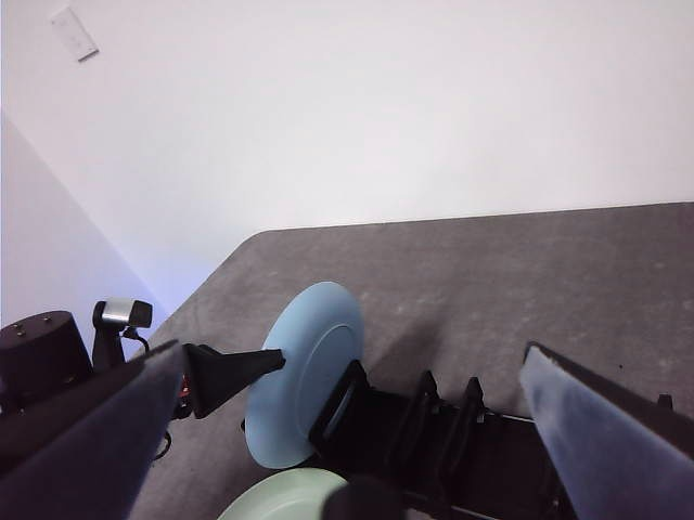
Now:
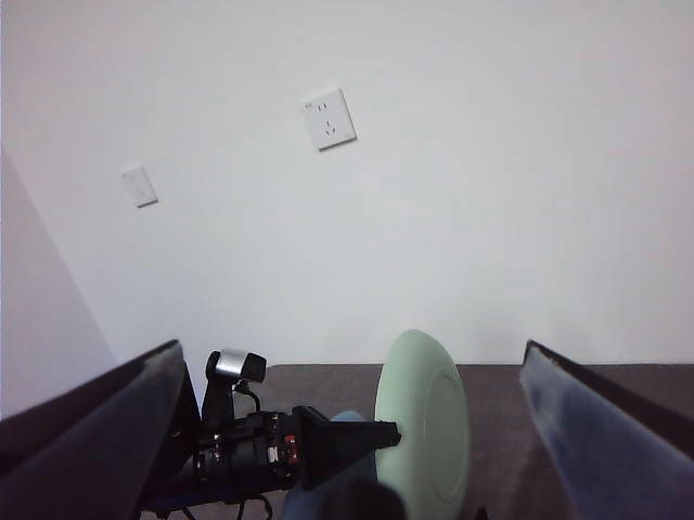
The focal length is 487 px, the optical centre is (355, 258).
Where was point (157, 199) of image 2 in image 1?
[97, 50]
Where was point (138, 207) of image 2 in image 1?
[79, 61]
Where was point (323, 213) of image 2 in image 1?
[288, 50]
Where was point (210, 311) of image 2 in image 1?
[185, 178]
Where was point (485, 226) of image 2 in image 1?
[485, 49]
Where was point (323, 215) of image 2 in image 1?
[289, 51]
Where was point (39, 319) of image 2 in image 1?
[9, 198]
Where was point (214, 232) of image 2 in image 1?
[168, 85]
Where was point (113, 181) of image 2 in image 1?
[43, 31]
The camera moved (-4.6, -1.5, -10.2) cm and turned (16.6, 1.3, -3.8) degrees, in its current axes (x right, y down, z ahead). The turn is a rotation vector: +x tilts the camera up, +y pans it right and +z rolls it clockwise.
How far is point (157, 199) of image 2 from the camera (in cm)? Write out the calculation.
Same point in image 1: (97, 50)
Lens distortion: small
With the camera's turn undone = (97, 50) rotated by (-16.6, -1.3, 3.8) degrees = (113, 185)
Parallax in x = 113 - 157 = -44 px
Pixels from centre = 113 - 355 = -242 px
Depth = (focal length * move right - pixels from centre * move ahead) / parallax = (487 * (-4.6) - (-242) * (-10.2)) / (-44) = (-2240.2 - 2468.4) / (-44) = -4708.6 / (-44) = 107.0 cm
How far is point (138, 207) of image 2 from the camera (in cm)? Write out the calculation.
Same point in image 1: (79, 61)
Lens distortion: small
With the camera's turn undone = (79, 61) rotated by (-16.6, -1.3, 3.8) degrees = (94, 194)
Parallax in x = 94 - 138 = -44 px
Pixels from centre = 94 - 355 = -261 px
Depth = (focal length * move right - pixels from centre * move ahead) / parallax = (487 * (-4.6) - (-261) * (-10.2)) / (-44) = (-2240.2 - 2662.2) / (-44) = -4902.4 / (-44) = 111.4 cm
